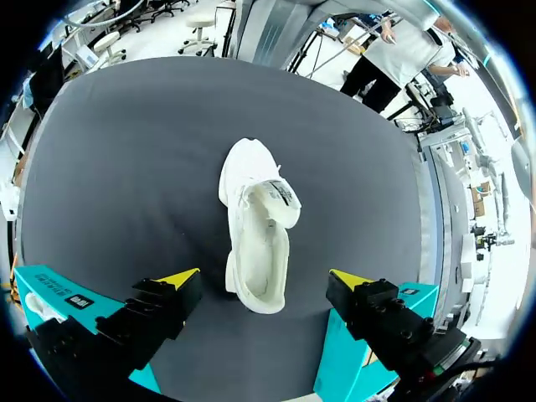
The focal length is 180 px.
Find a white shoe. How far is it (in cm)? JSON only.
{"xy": [263, 204], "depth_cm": 25.5}
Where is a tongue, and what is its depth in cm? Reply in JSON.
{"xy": [276, 194], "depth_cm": 20.6}
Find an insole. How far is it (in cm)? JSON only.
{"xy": [260, 228], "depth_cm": 28.3}
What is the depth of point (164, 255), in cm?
26.8
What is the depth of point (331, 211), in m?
0.38
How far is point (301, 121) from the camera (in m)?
0.40
